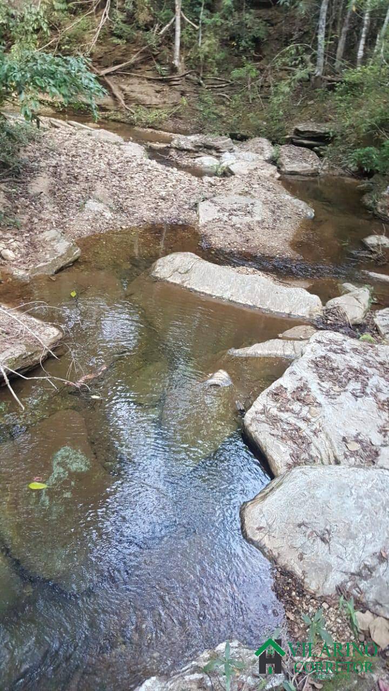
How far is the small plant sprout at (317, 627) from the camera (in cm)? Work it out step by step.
Edge pixels: (318, 609), (331, 645)
Physical span ≈ 22.1 cm
Span in pixels = sqrt((331 - 318)^2 + (645 - 609)^2) = 38 px
Focal length ≈ 430 px
Depth = focal length * physical span / span in pixels = 430 * 22.1 / 38 = 250.1 cm
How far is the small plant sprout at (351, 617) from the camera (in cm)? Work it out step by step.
Edge pixels: (346, 598), (355, 637)
Physical span ≈ 23.7 cm
Span in pixels = sqrt((355 - 346)^2 + (637 - 598)^2) = 40 px
Depth = focal length * physical span / span in pixels = 430 * 23.7 / 40 = 254.8 cm
